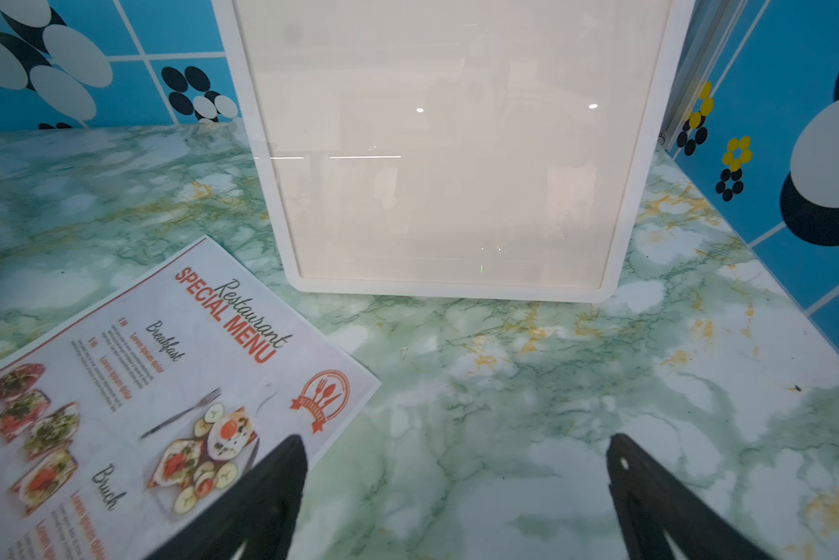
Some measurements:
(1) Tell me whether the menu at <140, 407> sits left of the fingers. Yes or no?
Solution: yes
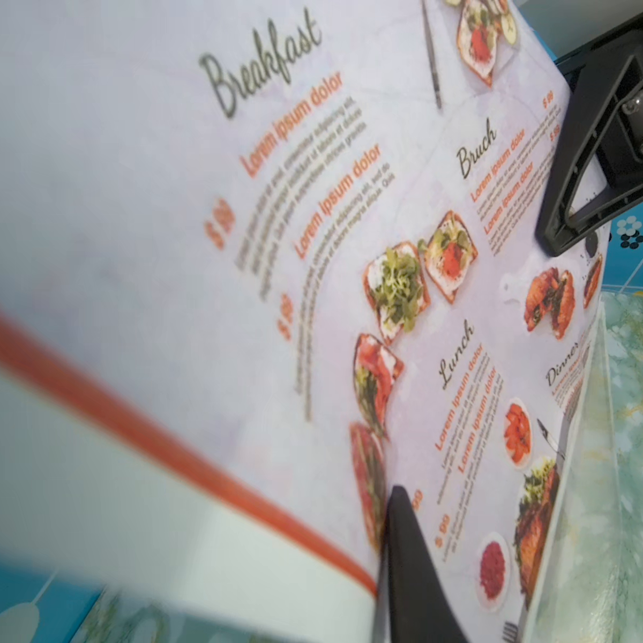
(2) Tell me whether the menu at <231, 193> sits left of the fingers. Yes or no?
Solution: yes
